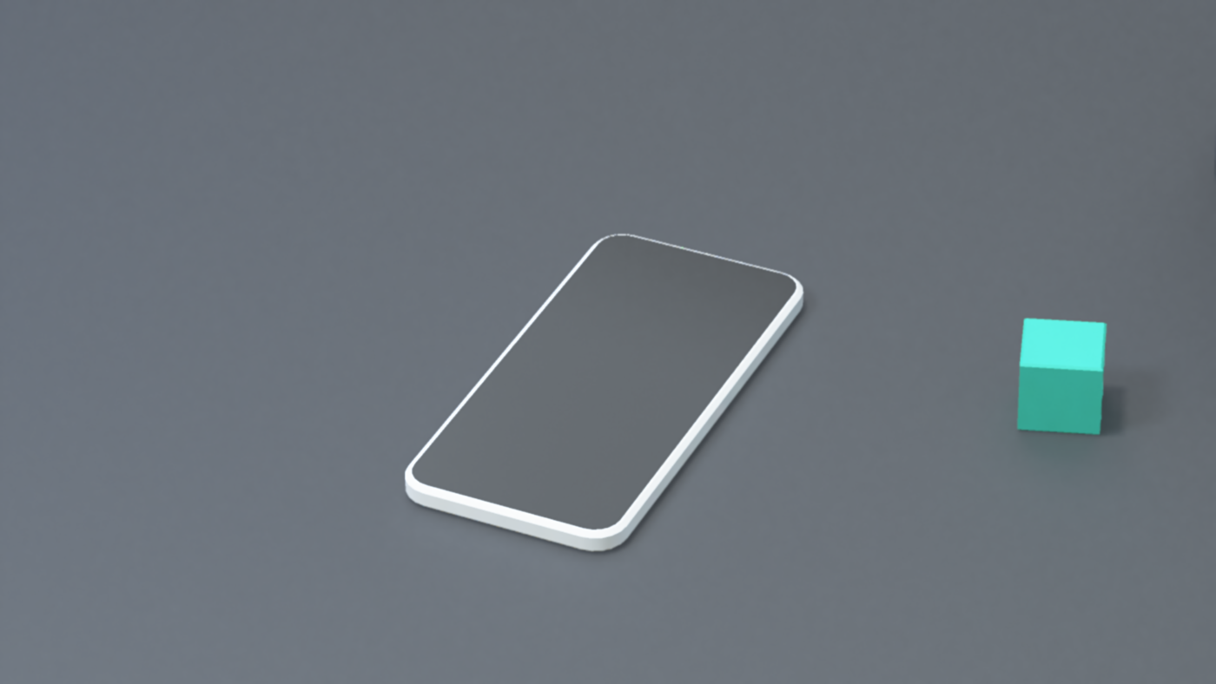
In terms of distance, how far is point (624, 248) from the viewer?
1657 mm

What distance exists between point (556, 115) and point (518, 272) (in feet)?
0.326

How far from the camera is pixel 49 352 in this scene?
1.626m

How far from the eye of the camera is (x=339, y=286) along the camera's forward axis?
1.655 m

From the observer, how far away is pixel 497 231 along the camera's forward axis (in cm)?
168.1

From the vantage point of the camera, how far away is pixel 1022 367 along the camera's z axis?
1567mm

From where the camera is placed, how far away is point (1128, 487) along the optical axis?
1.556 meters

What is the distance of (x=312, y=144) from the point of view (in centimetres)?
172.8

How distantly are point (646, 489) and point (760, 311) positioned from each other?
0.105 metres

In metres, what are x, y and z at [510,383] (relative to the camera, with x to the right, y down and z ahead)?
(-0.032, 0.013, 1.594)

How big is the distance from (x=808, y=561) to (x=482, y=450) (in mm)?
114

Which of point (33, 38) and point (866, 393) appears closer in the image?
point (866, 393)

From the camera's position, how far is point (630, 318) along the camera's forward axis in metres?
1.623

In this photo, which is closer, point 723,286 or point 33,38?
point 723,286

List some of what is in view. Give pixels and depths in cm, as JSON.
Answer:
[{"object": "cube", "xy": [1061, 376], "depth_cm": 156.7}]

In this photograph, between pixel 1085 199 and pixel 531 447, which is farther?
pixel 1085 199

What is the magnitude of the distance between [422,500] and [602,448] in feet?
0.199

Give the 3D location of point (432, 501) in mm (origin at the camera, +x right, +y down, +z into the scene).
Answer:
(-56, 51, 1549)
